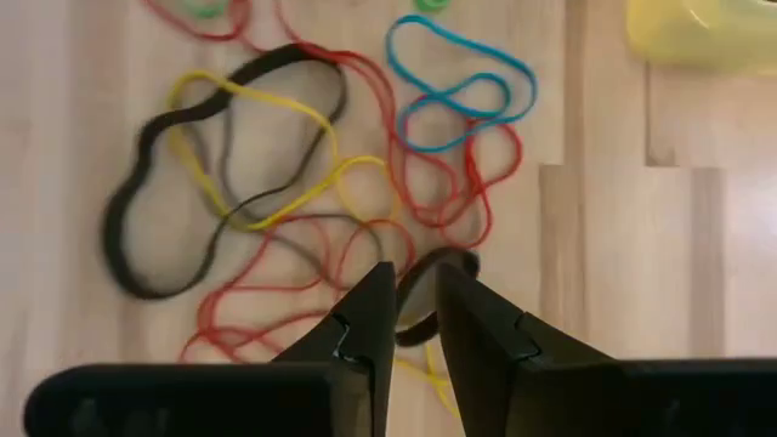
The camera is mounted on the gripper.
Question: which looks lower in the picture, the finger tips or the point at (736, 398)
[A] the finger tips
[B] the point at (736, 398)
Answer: [B]

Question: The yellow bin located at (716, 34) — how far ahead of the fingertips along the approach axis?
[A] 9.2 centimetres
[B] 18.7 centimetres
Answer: [A]

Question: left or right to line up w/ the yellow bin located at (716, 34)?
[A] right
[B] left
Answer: [A]

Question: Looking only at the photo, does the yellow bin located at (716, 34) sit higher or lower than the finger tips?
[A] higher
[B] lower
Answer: [A]

